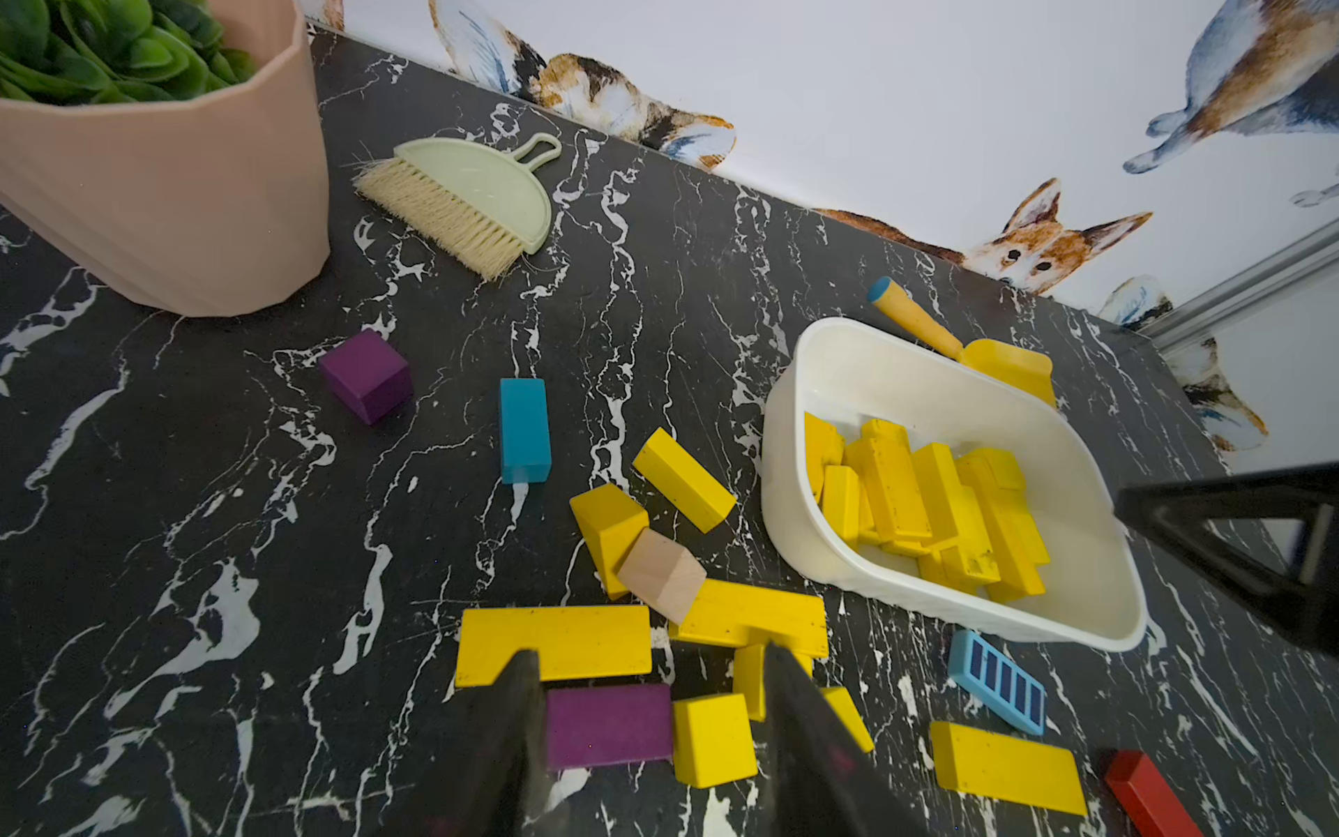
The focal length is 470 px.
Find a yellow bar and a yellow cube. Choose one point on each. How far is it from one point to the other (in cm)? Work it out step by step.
Yellow bar: pixel (588, 640), depth ≈ 22.4 cm
Yellow cube: pixel (713, 736), depth ≈ 20.9 cm
Difference across the image ≈ 6.7 cm
Depth difference = 22.4 - 20.9 = 1.5 cm
Distance = √(difference across the image² + depth difference²) = √(6.7² + 1.5²) = 6.9 cm
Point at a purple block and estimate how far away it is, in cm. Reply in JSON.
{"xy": [611, 725], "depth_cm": 21.1}
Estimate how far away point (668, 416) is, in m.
0.32
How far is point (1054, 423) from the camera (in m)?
0.34
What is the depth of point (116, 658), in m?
0.18
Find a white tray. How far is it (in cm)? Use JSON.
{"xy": [858, 376], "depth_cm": 34.4}
